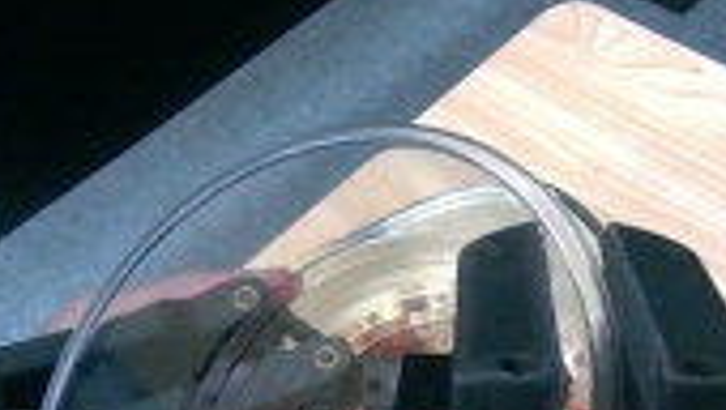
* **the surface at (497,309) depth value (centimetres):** 9
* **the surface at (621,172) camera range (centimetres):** 50
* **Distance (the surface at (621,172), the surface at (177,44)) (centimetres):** 105
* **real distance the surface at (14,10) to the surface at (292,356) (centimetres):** 123
